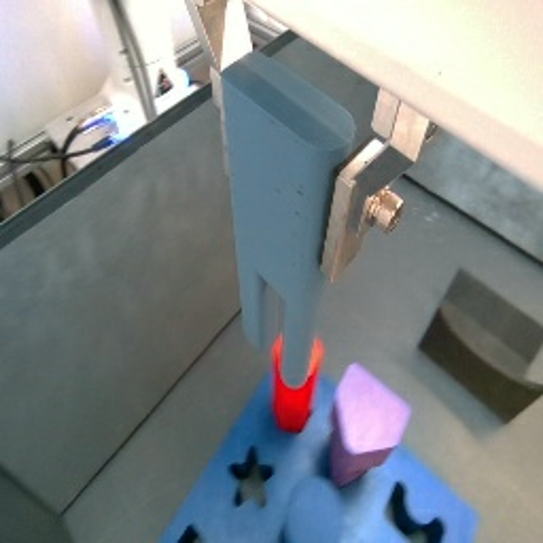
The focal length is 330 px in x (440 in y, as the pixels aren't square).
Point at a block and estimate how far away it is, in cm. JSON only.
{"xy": [370, 418], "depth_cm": 25.7}
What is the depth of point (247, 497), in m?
0.35
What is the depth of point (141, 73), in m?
0.53
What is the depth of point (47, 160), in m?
0.62
